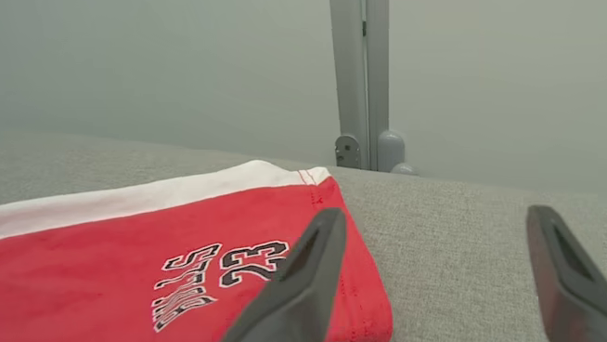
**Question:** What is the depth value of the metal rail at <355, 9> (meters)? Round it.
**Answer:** 0.58 meters

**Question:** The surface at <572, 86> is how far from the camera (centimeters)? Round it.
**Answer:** 52 centimeters

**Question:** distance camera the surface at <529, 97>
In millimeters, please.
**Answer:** 550 millimeters

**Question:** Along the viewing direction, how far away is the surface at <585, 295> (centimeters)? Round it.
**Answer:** 7 centimeters

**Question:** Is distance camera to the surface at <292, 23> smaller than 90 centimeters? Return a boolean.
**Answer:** true

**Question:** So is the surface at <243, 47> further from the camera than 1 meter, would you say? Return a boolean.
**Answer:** false

